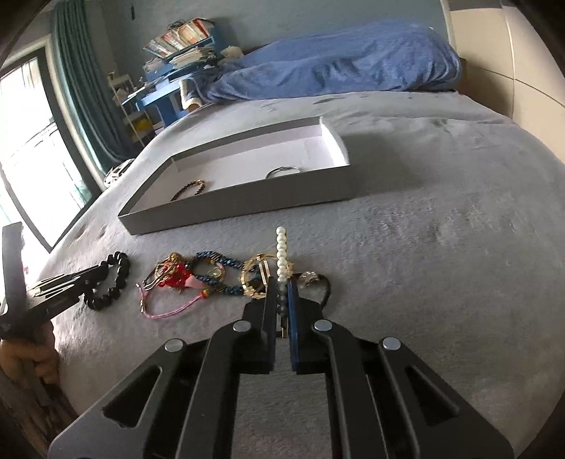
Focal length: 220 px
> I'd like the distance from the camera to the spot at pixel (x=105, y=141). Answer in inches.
54.8
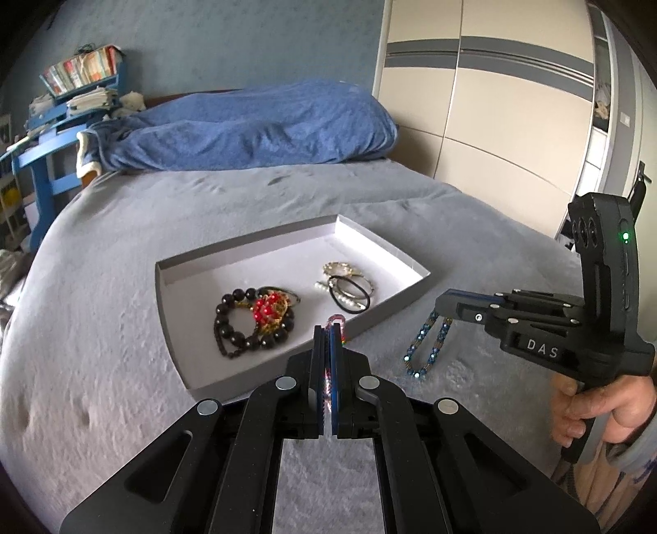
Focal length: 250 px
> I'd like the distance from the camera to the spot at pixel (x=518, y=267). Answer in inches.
16.6
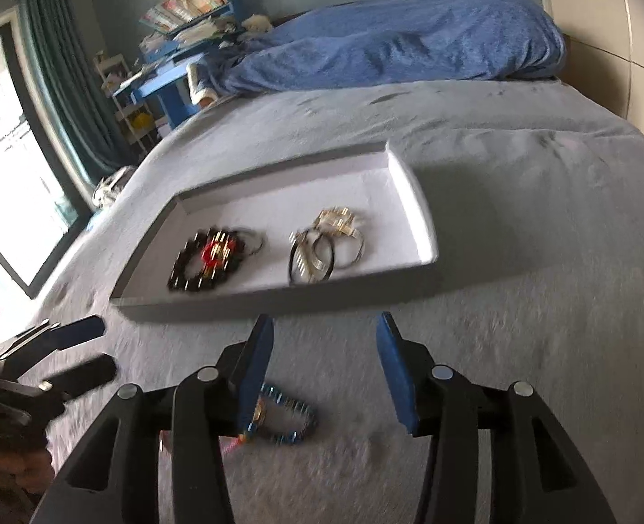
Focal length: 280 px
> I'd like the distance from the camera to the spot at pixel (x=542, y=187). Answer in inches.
9.0
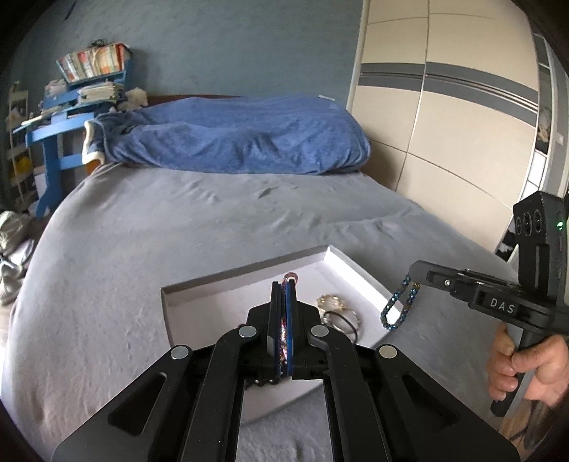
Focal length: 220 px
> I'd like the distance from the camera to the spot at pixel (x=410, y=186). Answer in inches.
54.4
